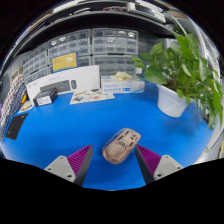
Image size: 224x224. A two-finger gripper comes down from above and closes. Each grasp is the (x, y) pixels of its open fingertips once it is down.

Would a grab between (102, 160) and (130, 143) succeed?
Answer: No

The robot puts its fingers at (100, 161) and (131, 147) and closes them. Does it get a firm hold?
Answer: No

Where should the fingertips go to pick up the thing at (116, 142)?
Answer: [[112, 139], [134, 155]]

